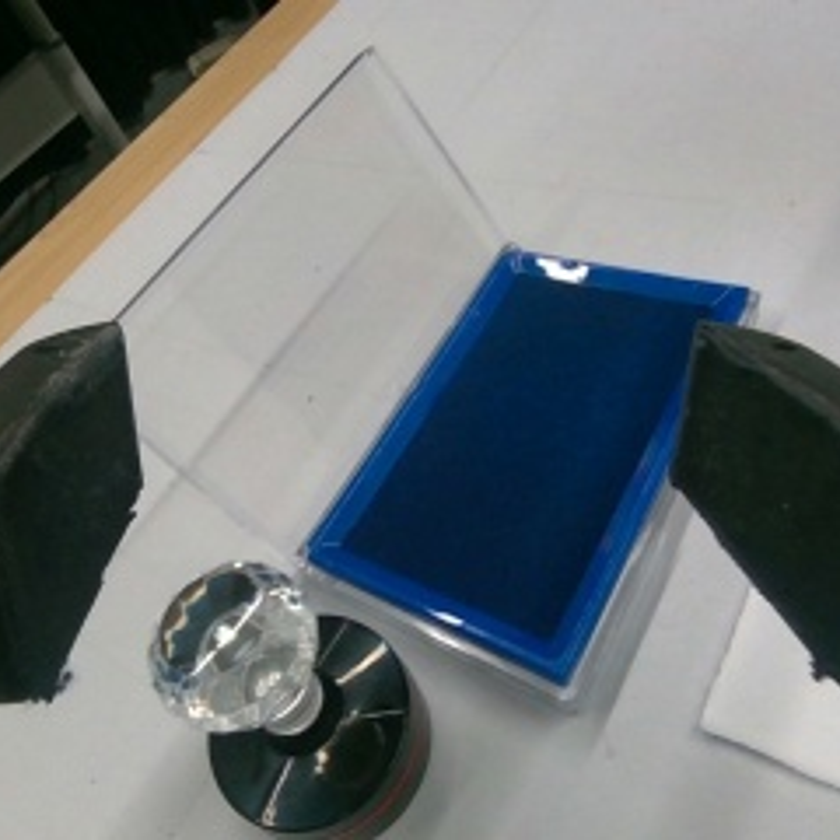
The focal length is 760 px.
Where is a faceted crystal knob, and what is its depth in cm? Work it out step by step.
Position in the image: (236, 684)
Edges: (152, 649), (316, 649)
Size in pixels = 316 - 152 = 164 px
Physical size ≈ 3.2 cm
Depth = focal length * physical size / size in pixels = 760 * 3.2 / 164 = 14.8 cm
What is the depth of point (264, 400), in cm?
23.1
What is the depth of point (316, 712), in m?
0.172
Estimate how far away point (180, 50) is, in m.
2.102
